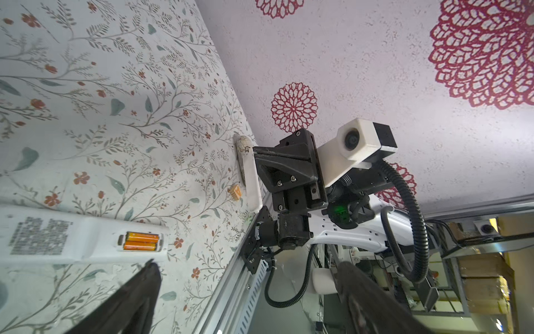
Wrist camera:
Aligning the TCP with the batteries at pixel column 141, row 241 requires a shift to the left.
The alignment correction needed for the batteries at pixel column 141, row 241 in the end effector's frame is 15.2cm left and 12.1cm down.
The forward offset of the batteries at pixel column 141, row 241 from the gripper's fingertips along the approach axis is 13.2cm.
